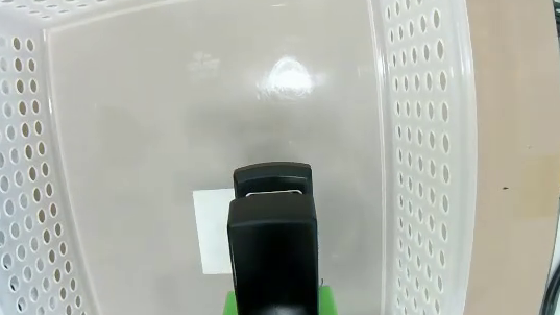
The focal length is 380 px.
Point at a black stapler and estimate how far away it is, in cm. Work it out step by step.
Position in the image: (274, 301)
Edge pixels: (236, 299), (319, 291)
Size in the image = √((319 - 236)² + (299 - 291)²) = 83 px
Actual size ≈ 2.8 cm
Distance from the camera = focal length × actual size / size in the image = 380 × 2.8 / 83 = 12.8 cm
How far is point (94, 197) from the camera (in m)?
0.215
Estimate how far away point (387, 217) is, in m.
0.210
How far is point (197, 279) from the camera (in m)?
0.228
